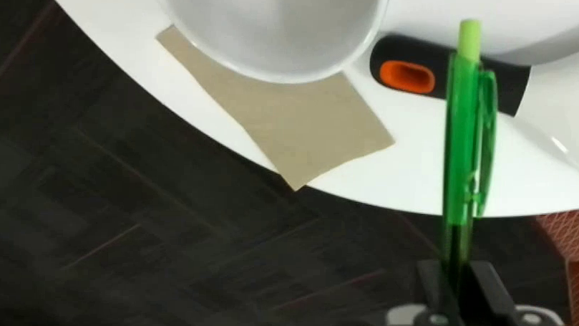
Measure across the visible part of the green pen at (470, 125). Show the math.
Physical size ≈ 7.0 cm
Endpoints: (466, 263), (474, 20)
Size in the image = √((474 − 466)² + (263 − 20)²) = 243 px
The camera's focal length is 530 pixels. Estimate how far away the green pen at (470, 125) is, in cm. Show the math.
Distance = focal length × physical size / size in the image = 530 × 7.0 / 243 = 15.3 cm
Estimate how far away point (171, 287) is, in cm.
228.5
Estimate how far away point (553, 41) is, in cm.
33.3
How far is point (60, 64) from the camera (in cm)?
137.3
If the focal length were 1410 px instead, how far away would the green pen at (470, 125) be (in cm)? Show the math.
Distance = focal length × physical size / size in the image = 1410 × 7.0 / 243 = 40.6 cm
